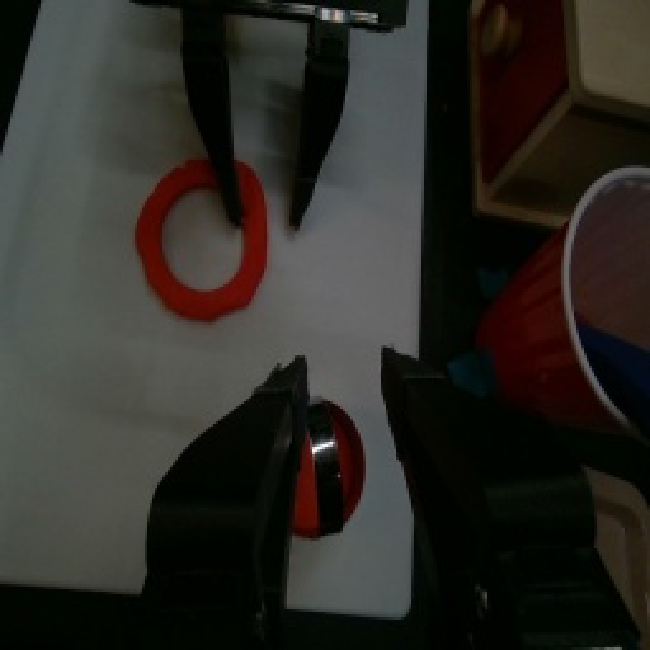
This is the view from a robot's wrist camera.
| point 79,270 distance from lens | 9 inches |
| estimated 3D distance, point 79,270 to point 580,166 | 12 inches |
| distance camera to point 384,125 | 11 inches |
